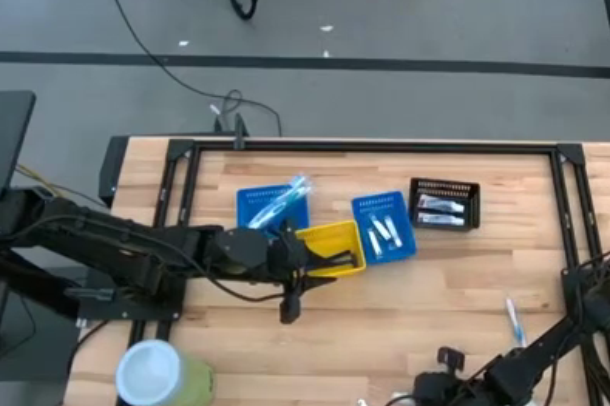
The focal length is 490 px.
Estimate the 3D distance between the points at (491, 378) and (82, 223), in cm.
64.5
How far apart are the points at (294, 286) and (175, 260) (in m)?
0.188
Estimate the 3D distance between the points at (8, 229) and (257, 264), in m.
0.349
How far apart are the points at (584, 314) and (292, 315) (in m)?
0.427
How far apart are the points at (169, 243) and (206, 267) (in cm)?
6.7
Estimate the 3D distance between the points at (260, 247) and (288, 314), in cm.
12.6
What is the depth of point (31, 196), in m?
0.722
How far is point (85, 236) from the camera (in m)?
0.708
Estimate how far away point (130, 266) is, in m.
0.887
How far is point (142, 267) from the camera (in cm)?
89.4
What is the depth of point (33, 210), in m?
0.724
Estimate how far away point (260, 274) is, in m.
0.789
